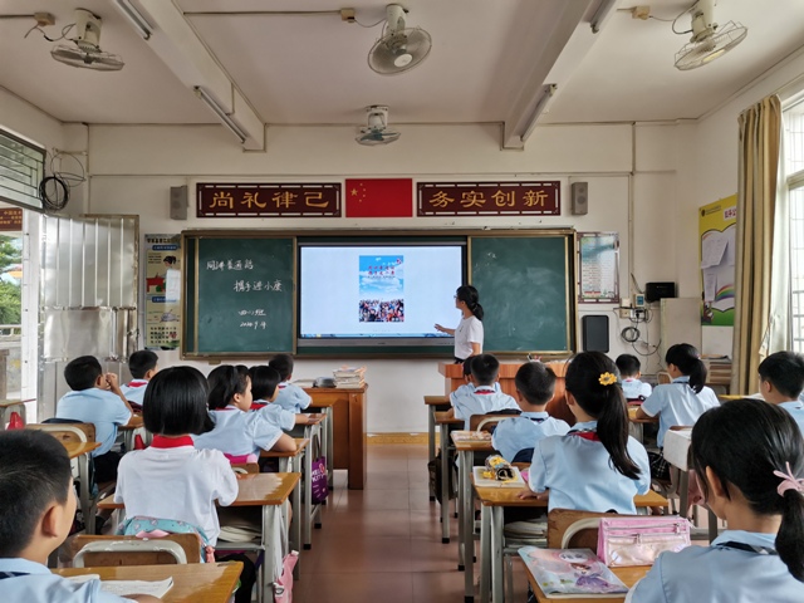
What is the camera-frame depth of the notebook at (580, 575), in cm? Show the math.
Opposite edges: (518, 550), (628, 590)
Actual span across the line of sight ≈ 27.4 cm
Span in the image = √((628 − 518)² + (590 − 550)²) = 117 px
Focal length ≈ 600 px
Depth = focal length × actual span ÷ span in the image = 600 × 27.4 ÷ 117 = 140.5 cm
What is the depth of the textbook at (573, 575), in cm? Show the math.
Opposite edges: (518, 550), (628, 591)
Actual span across the line of sight ≈ 27.3 cm
Span in the image = √((628 − 518)² + (591 − 550)²) = 117 px
Depth = focal length × actual span ÷ span in the image = 600 × 27.3 ÷ 117 = 140.0 cm
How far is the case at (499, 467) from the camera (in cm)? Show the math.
Opposite edges: (487, 456), (512, 478)
Actual span across the line of sight ≈ 11.6 cm
Span in the image = √((512 − 487)² + (478 − 456)²) = 33 px
Depth = focal length × actual span ÷ span in the image = 600 × 11.6 ÷ 33 = 210.9 cm
